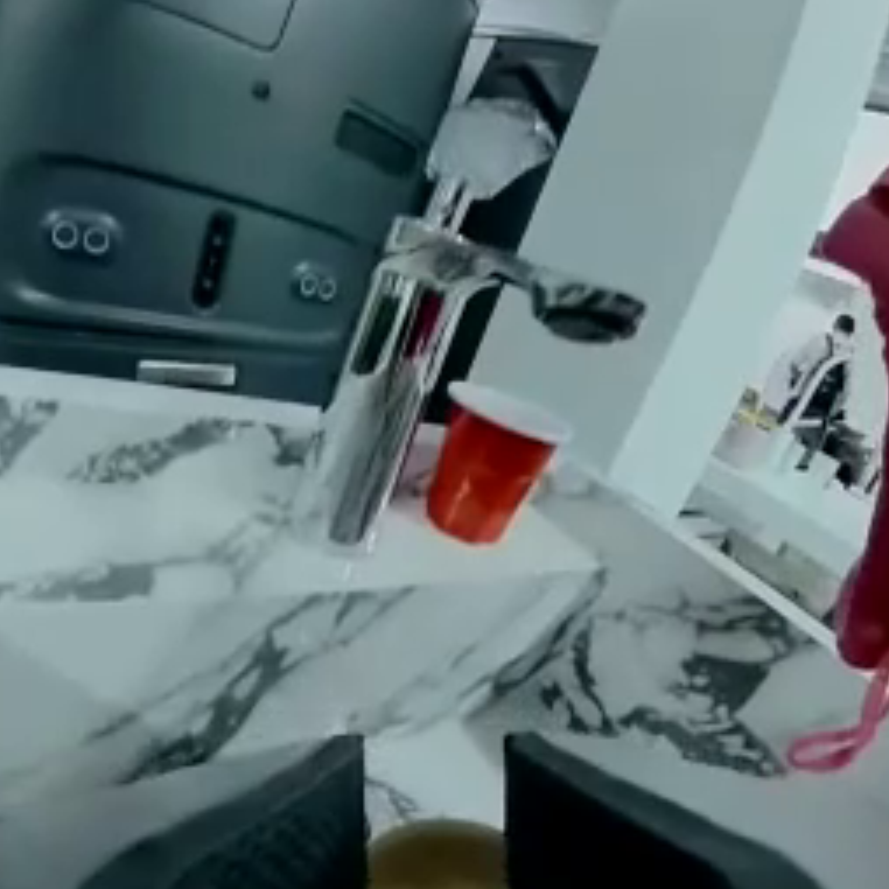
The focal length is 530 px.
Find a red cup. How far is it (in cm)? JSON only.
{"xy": [491, 460], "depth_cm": 27.8}
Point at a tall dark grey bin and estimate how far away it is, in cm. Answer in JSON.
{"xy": [201, 47], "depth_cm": 33.3}
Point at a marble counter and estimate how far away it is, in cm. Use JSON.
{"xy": [47, 603], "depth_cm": 15.0}
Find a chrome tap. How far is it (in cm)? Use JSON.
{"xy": [376, 383], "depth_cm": 21.8}
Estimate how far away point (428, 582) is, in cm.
25.2
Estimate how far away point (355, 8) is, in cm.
39.4
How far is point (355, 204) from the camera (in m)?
0.51
